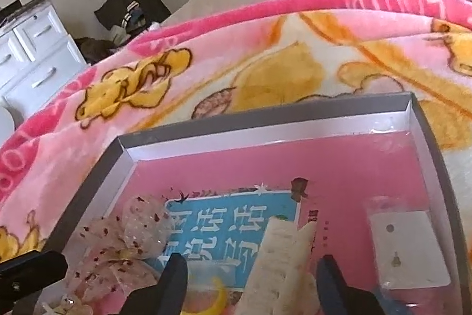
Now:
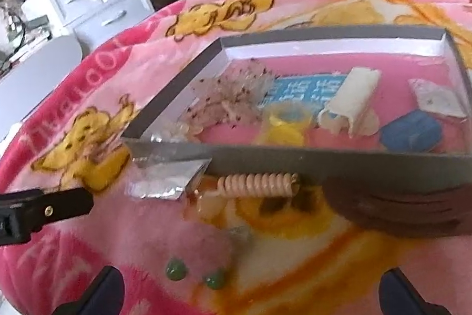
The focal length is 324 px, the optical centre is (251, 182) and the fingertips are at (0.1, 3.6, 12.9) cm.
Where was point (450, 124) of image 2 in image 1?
[427, 308]
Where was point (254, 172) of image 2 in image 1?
out of view
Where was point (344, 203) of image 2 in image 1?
out of view
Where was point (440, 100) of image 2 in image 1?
[411, 252]
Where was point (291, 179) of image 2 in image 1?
out of view
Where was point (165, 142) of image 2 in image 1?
out of view
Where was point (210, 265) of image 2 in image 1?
out of view
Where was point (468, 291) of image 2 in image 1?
out of view
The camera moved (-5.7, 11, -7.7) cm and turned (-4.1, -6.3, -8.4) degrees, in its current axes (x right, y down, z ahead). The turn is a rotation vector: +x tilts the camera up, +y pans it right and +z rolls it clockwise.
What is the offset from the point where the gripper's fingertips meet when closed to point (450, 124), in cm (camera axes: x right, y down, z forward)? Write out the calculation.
Same point in image 1: (427, 308)
Lens distortion: too large to triangulate
Depth by eye ≈ 21.6 cm
Right of the camera ≈ 15.5 cm
Down from the camera ≈ -4.5 cm
Offset = (right, down, depth) - fingertips = (15.5, -4.5, 21.6) - (0.1, 3.6, 12.9) = (15.4, -8.1, 8.7) cm
Is that point where the fingertips would close? no
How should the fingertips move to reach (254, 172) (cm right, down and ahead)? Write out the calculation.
Same point in image 1: out of view, so can't triangulate
Depth by eye ≈ 24.5 cm
Right of the camera = (x - centre x) · depth / focal length = (254 - 251) · 24.5 / 324 = 0.2 cm
Down from the camera = (y - centre y) · depth / focal length = (172 - 182) · 24.5 / 324 = -0.8 cm
Offset = (right, down, depth) - fingertips = (0.2, -0.8, 24.5) - (0.1, 3.6, 12.9) = (0.1, -4.4, 11.6) cm
Is that point where the fingertips would close? no
